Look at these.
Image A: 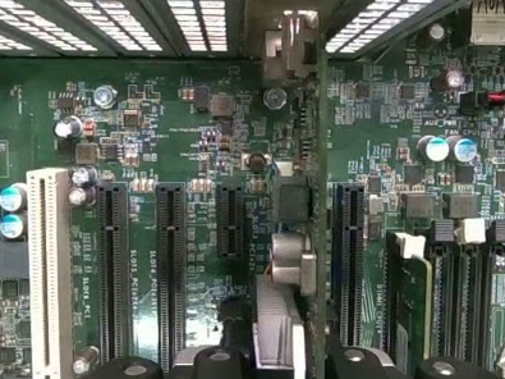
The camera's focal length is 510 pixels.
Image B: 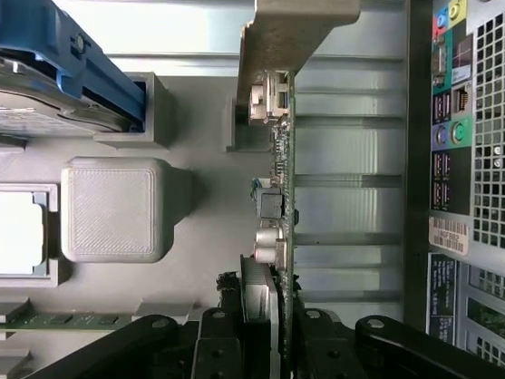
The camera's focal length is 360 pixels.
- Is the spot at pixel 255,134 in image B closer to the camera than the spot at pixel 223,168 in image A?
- No.
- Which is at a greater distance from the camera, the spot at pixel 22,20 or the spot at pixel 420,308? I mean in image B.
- The spot at pixel 420,308.
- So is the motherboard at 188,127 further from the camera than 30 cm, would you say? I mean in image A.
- No.
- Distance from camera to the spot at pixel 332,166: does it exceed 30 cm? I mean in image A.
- No.
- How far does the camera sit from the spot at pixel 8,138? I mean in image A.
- 17.1 cm.
